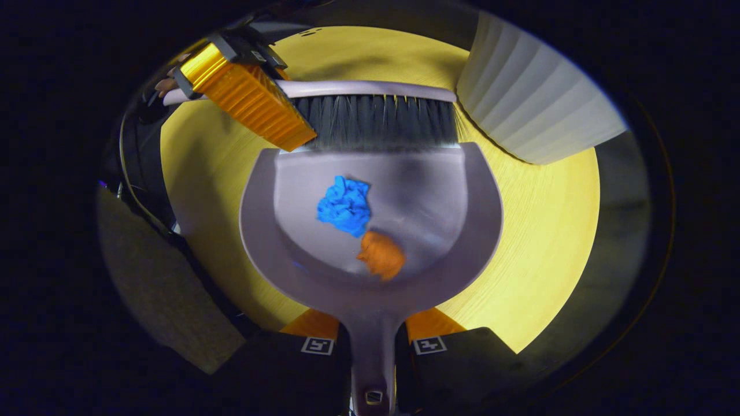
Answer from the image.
<question>Before the grasp: does the blue scrap at 337,215 fit within a 1.9 centimetres grip aperture? Answer yes or no.</question>
<answer>No</answer>
<question>What is the distance between the blue scrap at 337,215 and the pale grey plastic dustpan at 432,194, measured point to point? In centimeters, please. Number only.</question>
<answer>8.7</answer>
